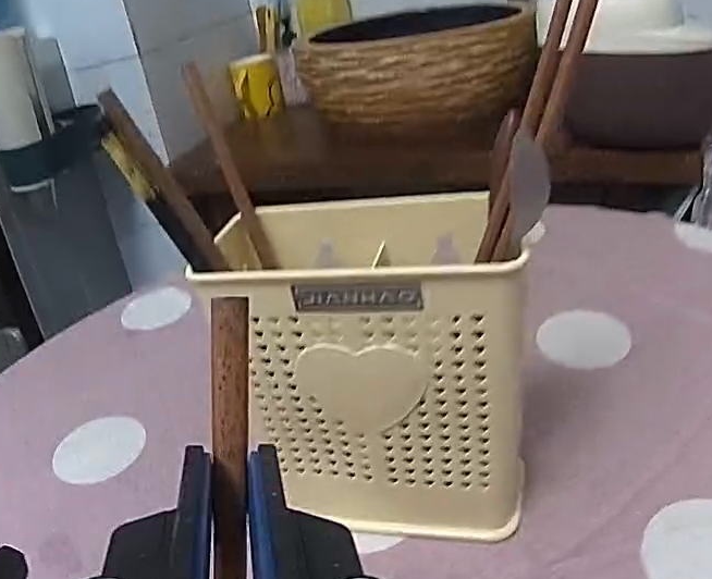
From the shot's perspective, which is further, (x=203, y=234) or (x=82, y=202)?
(x=82, y=202)

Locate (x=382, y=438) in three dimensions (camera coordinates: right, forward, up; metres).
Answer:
(0.013, 0.295, -0.066)

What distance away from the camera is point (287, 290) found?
263 mm

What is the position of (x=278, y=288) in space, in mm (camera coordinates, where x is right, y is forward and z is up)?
(-31, 264, 0)

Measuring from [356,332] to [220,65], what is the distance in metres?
1.030

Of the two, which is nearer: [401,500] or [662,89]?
[401,500]

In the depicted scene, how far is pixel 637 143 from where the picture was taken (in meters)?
0.743

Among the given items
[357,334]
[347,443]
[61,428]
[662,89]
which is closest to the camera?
[357,334]

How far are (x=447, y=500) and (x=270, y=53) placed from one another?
1043 millimetres

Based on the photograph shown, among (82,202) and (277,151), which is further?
(82,202)

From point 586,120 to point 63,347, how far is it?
0.631 m

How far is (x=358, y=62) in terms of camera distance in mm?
842

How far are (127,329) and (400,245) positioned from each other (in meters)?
0.340

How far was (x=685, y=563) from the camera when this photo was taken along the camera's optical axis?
0.277 m

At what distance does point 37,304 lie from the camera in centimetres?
98.0

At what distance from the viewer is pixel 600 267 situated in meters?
0.529

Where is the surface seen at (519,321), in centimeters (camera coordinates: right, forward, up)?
(6.3, 25.0, -1.2)

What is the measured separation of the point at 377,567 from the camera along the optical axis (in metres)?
0.310

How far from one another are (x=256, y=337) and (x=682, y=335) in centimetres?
31.2

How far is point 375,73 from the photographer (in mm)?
840

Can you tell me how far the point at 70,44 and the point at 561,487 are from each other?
1.000 meters

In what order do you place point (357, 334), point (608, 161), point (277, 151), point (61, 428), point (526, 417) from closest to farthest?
1. point (357, 334)
2. point (526, 417)
3. point (61, 428)
4. point (608, 161)
5. point (277, 151)

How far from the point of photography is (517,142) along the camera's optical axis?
0.235 m
